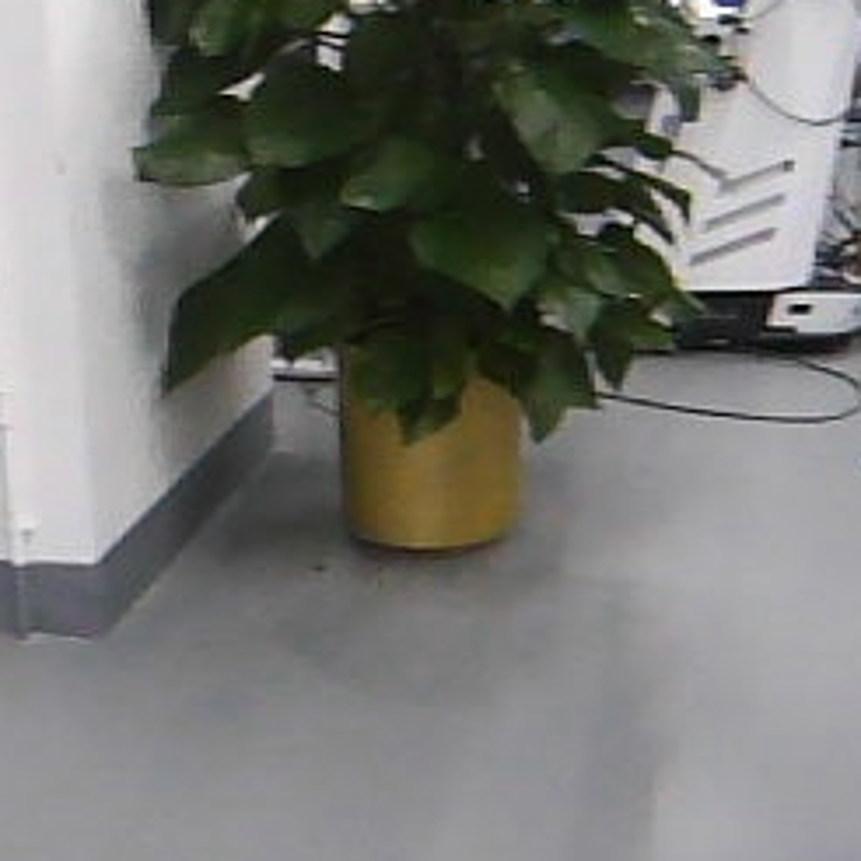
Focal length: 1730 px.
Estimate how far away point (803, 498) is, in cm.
305.0
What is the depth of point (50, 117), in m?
2.30
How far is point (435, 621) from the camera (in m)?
2.61
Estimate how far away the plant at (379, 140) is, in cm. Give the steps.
True span ≈ 75.6 cm
Edges: (148, 140), (666, 140)
Apparent span = 666 - 148 = 518 px
Distance = focal length · true span / apparent span = 1730 · 75.6 / 518 = 252.5 cm
